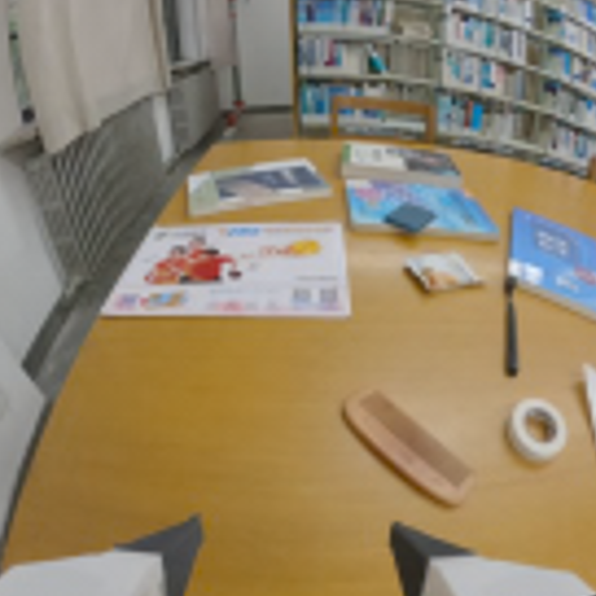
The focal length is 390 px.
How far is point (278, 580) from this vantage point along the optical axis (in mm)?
224

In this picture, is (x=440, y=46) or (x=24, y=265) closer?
(x=24, y=265)

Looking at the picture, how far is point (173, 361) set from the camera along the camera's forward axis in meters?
0.395

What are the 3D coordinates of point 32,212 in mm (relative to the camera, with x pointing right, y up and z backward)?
(-1116, 408, -1318)

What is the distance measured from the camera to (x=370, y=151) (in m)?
0.838

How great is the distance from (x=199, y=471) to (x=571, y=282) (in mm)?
582

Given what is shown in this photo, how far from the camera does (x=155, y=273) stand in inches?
20.61

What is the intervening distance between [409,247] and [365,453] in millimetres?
349

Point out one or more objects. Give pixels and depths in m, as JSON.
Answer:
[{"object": "large wooden table", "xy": [238, 449], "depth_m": 0.314}, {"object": "tape roll", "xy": [536, 431], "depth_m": 0.313}, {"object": "comb", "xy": [405, 444], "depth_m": 0.307}]

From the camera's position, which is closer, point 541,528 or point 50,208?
point 541,528

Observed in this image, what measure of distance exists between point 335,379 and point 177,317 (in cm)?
20.7

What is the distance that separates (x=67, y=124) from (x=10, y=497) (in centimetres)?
135.9

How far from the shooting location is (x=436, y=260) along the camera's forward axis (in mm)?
518

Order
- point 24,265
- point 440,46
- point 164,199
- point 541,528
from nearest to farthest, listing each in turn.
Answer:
point 541,528 → point 24,265 → point 440,46 → point 164,199

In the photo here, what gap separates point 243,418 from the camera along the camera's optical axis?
0.339 meters

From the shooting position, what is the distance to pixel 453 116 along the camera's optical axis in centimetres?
229.4

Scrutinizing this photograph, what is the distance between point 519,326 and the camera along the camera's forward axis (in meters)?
0.430

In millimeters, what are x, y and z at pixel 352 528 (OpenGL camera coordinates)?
(44, -176, -256)
